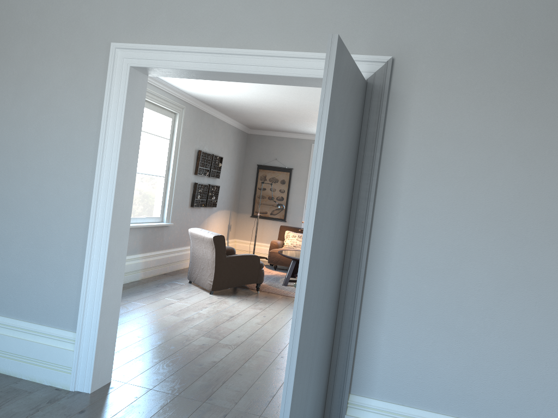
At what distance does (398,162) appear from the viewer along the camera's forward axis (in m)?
2.60

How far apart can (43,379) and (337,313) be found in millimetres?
1942

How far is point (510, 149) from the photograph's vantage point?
2.47 meters

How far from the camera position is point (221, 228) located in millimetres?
9586

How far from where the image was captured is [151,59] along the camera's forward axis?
2.96 meters

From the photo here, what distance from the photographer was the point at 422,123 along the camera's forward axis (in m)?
2.58

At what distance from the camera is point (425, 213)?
257cm

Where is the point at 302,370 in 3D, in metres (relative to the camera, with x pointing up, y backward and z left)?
(-0.72, -2.10, -0.10)

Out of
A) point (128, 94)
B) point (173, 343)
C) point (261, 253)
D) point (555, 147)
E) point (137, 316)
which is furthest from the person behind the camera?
point (261, 253)

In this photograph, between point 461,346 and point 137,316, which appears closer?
point 461,346

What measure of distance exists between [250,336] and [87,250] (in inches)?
84.7

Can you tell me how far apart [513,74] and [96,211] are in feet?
8.22

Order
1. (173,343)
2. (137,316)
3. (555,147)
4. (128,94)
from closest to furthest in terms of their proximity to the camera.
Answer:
(555,147) → (128,94) → (173,343) → (137,316)

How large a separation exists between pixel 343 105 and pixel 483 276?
3.80 feet

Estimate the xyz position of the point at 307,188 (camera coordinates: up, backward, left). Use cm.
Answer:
(36, -1003, -59)

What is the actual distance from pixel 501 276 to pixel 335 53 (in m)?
1.43

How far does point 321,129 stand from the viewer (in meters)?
1.97

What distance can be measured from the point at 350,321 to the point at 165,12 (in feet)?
7.01

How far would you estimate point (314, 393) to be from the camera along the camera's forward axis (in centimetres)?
238

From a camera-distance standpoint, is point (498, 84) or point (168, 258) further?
point (168, 258)

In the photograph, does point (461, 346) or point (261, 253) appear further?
point (261, 253)

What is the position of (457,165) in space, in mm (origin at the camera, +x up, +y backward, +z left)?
(213, -2531, -935)

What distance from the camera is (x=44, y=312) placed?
314 centimetres
